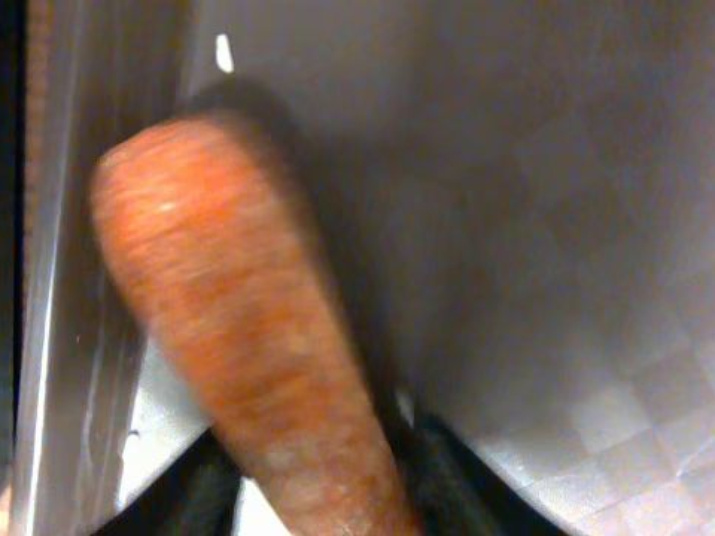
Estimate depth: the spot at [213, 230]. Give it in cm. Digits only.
6.1
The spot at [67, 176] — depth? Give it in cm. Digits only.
7.8
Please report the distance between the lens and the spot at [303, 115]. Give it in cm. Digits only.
8.2
